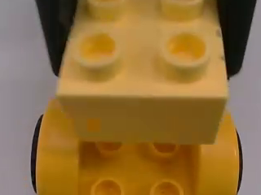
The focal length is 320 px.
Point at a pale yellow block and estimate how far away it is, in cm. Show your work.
Pixel: (143, 66)
Edges: (62, 61), (224, 61)
Span in pixels = 224 - 62 = 162 px
Actual span ≈ 3.2 cm
Depth = focal length · actual span / span in pixels = 320 · 3.2 / 162 = 6.3 cm
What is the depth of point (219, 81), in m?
0.06
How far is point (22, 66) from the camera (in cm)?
15.0
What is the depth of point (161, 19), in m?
0.07
